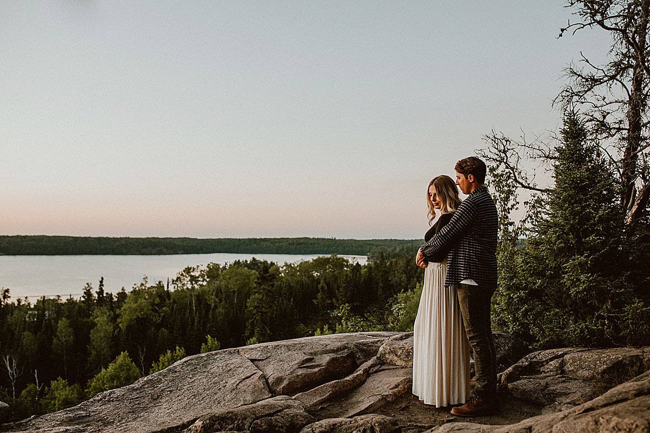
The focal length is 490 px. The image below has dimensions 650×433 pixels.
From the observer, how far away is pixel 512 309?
9.03 metres

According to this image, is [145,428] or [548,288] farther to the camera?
[548,288]

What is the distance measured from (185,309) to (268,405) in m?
67.6

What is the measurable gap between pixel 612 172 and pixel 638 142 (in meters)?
2.15

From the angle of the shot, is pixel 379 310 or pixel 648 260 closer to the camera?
pixel 648 260

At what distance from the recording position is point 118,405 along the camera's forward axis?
24.7 ft

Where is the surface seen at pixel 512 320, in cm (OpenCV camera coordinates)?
(346, 193, 905)

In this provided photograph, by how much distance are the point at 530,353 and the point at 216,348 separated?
45620 millimetres

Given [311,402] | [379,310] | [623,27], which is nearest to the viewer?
[311,402]

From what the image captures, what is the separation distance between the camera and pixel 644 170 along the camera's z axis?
32.6 feet

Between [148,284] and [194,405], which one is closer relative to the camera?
[194,405]

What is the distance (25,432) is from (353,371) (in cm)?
460

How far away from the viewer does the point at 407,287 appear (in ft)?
201

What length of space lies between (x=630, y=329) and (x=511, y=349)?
180cm

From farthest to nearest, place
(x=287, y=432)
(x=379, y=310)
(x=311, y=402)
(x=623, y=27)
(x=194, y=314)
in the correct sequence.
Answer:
(x=194, y=314)
(x=379, y=310)
(x=623, y=27)
(x=311, y=402)
(x=287, y=432)

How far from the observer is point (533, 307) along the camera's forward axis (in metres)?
8.76

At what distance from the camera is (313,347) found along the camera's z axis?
27.5 feet

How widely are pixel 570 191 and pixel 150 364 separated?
62.1 metres

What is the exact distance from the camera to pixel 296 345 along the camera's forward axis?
8625mm

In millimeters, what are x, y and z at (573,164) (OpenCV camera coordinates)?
(4367, -910, 8602)

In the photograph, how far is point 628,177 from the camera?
1025 cm

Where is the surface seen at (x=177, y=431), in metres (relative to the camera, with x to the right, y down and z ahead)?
(-1.78, 2.59, 5.91)

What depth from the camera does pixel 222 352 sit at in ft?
29.9
